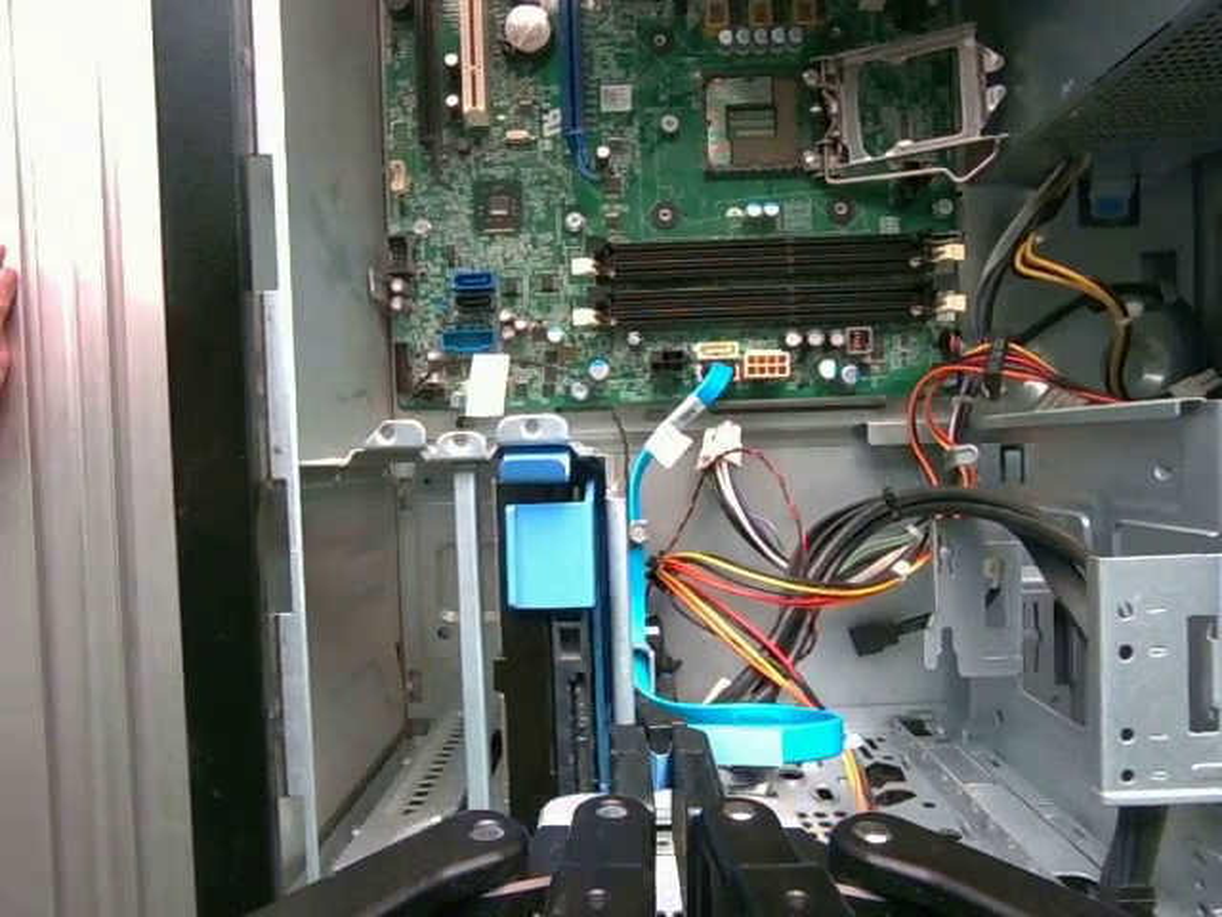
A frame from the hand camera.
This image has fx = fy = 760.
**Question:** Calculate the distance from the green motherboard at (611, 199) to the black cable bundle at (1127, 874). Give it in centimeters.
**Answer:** about 29.1 cm

